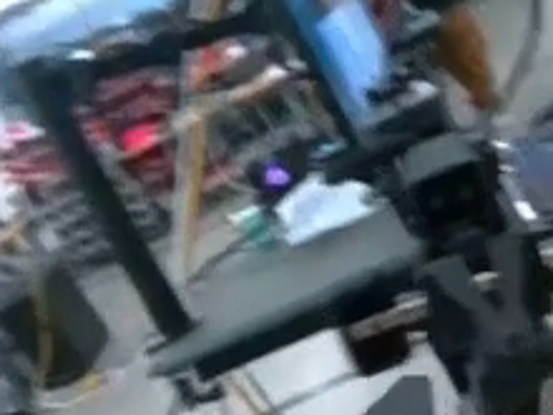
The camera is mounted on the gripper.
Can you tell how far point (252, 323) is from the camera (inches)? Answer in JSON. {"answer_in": 39}
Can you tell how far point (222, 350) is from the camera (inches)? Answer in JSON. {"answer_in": 39}
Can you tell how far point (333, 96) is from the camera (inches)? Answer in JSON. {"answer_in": 37}
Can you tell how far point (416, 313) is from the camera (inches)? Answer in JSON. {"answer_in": 20}
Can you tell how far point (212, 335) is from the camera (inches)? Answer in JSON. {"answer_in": 40}
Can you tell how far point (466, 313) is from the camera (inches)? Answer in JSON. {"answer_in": 18}
